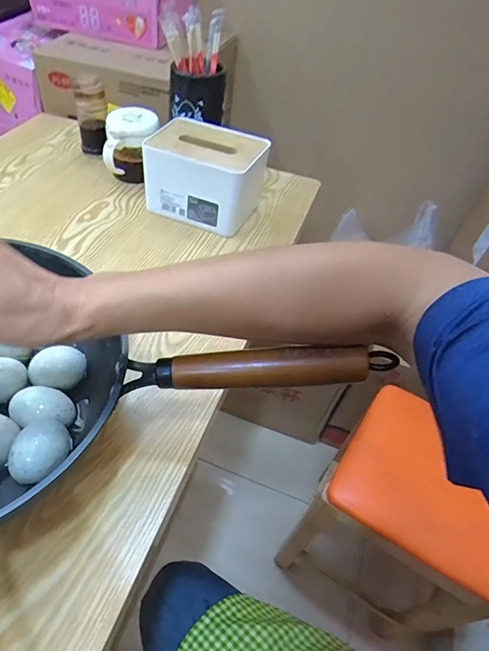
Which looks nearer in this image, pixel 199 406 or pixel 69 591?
pixel 69 591

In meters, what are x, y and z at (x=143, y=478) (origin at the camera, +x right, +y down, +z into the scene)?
(-0.095, 0.144, 0.361)

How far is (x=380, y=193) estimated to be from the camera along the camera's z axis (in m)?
1.081

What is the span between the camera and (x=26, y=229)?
0.590 meters

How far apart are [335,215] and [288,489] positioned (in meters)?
0.784

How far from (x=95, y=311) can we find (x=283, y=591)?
96.1 centimetres

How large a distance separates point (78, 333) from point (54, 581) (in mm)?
202

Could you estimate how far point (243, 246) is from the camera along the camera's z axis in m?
0.641

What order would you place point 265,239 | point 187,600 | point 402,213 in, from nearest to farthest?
point 187,600 → point 265,239 → point 402,213

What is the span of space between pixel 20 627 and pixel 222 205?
1.790 ft

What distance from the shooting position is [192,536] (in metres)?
0.940

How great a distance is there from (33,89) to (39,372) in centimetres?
76.3

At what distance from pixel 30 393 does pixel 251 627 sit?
1.240 ft

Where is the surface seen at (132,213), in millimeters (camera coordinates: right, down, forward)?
(-180, -170, 663)

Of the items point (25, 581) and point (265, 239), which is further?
point (265, 239)

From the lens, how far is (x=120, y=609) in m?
0.282

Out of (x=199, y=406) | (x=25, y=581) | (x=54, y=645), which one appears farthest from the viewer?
(x=199, y=406)

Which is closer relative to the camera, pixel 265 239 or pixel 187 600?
pixel 187 600

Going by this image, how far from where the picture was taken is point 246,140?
637mm

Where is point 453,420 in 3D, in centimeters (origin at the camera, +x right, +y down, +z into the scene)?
(12.3, 5.9, 25.9)

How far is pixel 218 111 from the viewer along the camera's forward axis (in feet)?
2.297

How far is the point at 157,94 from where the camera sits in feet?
2.761

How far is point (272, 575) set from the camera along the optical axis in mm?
964
